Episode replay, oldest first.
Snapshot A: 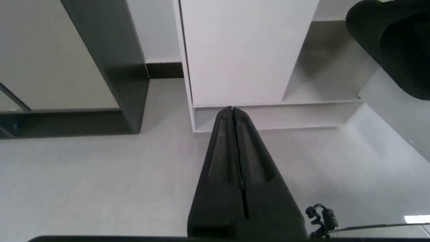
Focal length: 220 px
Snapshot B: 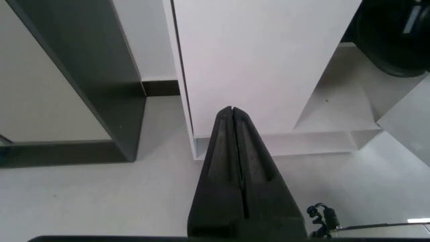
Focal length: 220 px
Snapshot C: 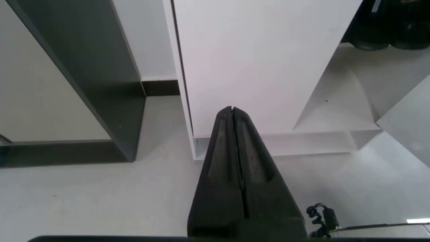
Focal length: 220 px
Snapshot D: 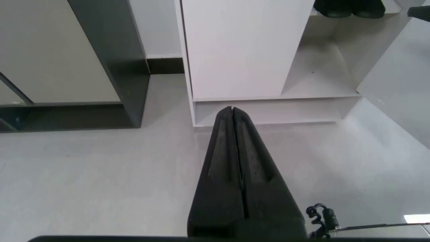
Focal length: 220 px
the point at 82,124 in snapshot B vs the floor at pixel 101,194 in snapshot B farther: floor at pixel 101,194 in snapshot B
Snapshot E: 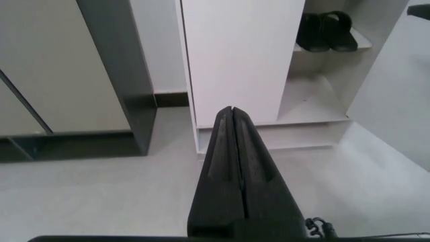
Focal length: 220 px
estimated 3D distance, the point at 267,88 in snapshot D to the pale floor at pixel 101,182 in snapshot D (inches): 21
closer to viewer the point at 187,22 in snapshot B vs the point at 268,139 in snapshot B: point at 187,22 in snapshot B
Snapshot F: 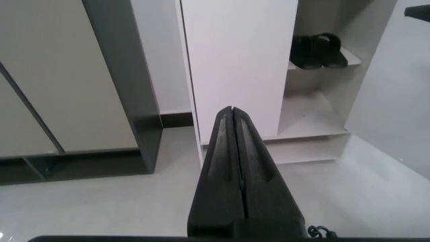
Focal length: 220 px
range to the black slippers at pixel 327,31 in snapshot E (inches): 22
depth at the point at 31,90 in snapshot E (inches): 21
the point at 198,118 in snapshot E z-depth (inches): 25
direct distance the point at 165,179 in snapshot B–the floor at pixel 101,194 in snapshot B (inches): 7
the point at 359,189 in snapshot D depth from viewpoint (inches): 24
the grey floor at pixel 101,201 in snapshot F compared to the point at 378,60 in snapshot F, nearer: point at 378,60 in snapshot F
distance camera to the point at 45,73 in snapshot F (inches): 20
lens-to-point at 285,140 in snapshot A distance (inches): 27
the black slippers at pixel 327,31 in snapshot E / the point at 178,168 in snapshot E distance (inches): 23
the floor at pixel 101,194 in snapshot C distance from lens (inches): 23
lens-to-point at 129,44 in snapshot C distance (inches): 24
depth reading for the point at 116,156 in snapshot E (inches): 29
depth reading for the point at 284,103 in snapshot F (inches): 31
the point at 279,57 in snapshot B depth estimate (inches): 14
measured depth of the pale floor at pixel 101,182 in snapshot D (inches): 24
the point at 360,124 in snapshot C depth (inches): 21
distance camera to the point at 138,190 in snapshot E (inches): 26
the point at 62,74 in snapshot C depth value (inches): 14
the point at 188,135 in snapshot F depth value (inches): 35
